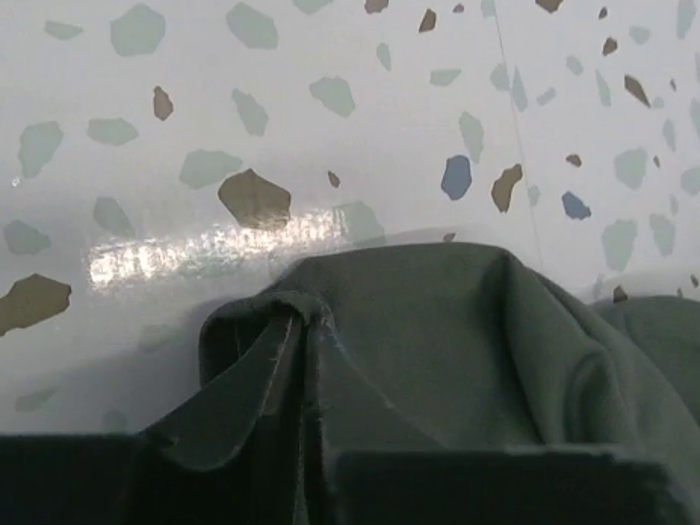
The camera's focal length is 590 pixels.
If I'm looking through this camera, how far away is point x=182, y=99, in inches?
About 6.0 inches.
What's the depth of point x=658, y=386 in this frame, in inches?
I'd say 8.1 inches.
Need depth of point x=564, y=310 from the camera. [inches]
About 7.4 inches.
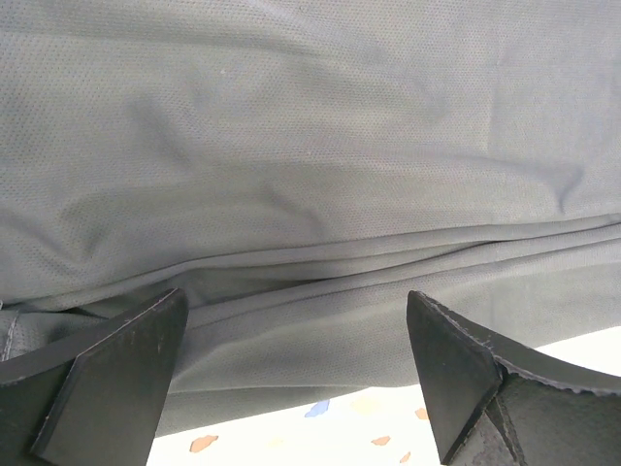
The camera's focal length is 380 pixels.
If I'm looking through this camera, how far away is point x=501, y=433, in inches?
About 3.0 inches.
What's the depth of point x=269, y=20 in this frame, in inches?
I'd say 6.0 inches.
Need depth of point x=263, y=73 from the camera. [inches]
About 6.2 inches.
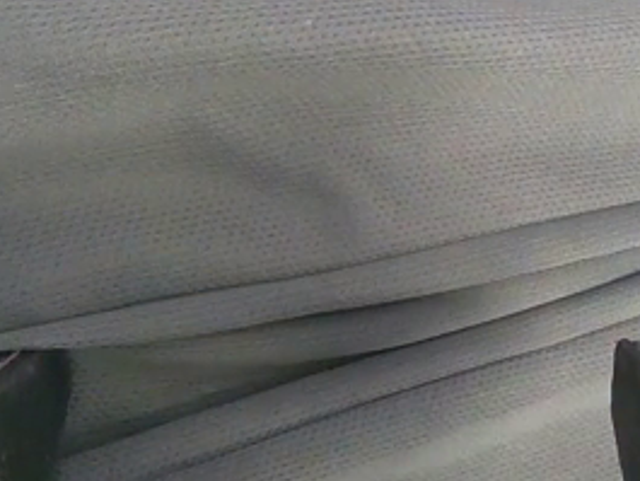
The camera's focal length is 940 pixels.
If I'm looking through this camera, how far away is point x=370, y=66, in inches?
About 6.2 inches.
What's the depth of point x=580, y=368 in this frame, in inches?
I'd say 7.5 inches.
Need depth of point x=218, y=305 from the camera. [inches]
About 6.3 inches.
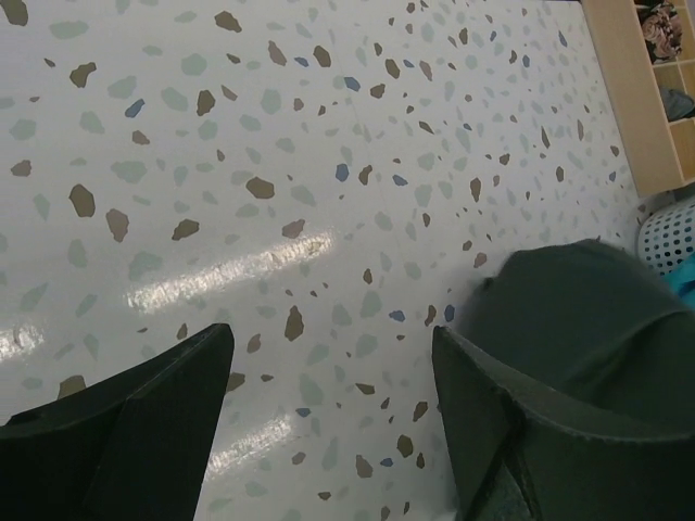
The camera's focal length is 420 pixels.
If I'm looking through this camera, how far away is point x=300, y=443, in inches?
About 11.9 inches.
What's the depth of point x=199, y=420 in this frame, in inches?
I'd say 4.5 inches.
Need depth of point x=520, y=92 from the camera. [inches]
About 18.5 inches.
